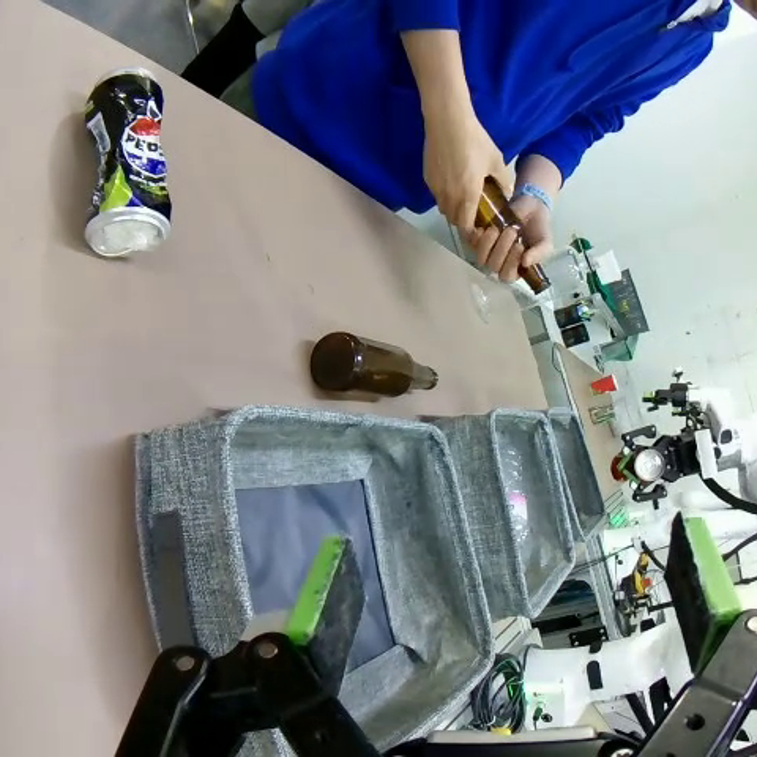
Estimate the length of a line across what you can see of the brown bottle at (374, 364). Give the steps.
Real size ≈ 4.8 cm
Edge pixels: (372, 392), (376, 340)
Apparent size = sqrt((376 - 372)^2 + (392 - 340)^2) = 52 px
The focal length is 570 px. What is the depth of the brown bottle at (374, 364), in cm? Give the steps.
Distance = focal length * real size / apparent size = 570 * 4.8 / 52 = 52.6 cm
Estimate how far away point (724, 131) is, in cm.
248.4
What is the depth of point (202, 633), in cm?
26.5
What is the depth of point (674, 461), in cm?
87.9
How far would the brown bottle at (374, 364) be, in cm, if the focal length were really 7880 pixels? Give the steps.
Distance = focal length * real size / apparent size = 7880 * 4.8 / 52 = 727.4 cm
